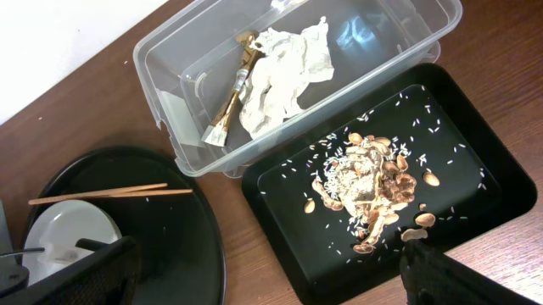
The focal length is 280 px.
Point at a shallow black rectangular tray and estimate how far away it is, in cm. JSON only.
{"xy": [485, 194], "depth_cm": 31.1}
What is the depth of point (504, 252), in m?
0.301
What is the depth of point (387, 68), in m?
0.261
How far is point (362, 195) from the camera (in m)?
0.332
